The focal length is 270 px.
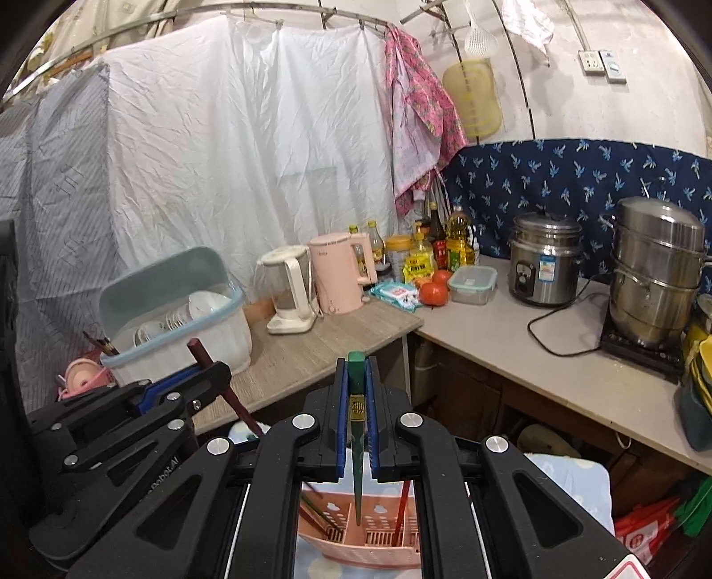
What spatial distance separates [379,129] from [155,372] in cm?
110.4

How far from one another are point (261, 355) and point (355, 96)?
0.985 metres

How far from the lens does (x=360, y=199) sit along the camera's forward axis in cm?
101.6

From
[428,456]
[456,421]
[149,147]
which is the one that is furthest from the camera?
[456,421]

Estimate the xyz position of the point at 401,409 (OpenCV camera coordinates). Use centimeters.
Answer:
(1.4, 3.7, 8.7)

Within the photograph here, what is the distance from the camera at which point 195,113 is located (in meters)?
0.566

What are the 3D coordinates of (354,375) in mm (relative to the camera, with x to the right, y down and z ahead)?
(-1, 32, 113)

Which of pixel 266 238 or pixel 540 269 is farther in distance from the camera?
pixel 266 238

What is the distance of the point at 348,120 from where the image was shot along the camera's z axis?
0.886 meters

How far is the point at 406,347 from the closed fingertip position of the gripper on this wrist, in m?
0.716

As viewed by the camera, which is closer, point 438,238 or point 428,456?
point 428,456

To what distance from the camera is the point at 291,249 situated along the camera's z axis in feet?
2.636

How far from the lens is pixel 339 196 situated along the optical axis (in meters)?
0.970

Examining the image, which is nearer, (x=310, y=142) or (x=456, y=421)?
(x=310, y=142)

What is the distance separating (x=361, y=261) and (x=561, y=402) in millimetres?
672

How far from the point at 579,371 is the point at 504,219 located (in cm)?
76.6

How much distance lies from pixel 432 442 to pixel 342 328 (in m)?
0.713

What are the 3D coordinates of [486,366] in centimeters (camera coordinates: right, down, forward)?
(29.8, 15.5, 57.9)

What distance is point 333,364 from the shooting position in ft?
2.060

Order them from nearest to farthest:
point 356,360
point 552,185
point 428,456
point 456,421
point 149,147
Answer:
point 428,456 → point 356,360 → point 149,147 → point 552,185 → point 456,421

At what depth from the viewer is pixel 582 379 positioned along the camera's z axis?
0.432 metres

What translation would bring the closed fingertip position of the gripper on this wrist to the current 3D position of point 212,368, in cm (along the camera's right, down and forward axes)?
(-8.1, 0.1, 0.4)

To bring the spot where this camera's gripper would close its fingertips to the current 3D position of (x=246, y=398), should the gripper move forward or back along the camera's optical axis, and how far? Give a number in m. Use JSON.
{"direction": "forward", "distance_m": 0.421}

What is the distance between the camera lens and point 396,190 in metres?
1.064

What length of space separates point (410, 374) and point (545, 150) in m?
0.972

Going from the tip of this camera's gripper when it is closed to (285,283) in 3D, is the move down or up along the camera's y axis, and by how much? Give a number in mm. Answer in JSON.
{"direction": "up", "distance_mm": 85}

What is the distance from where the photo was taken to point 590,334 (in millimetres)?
545
